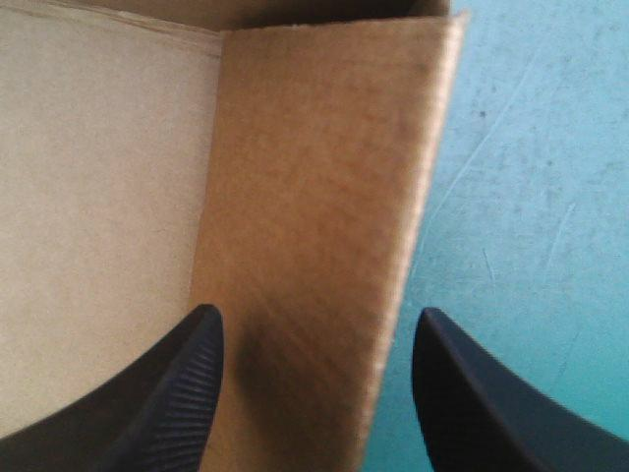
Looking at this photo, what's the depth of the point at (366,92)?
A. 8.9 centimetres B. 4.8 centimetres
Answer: A
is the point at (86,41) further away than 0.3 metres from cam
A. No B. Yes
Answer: A
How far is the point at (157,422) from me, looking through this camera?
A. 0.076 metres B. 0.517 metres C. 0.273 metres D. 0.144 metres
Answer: A
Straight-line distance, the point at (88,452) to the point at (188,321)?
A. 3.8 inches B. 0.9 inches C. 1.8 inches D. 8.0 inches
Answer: C
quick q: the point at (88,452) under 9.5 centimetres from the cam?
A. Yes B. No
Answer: A
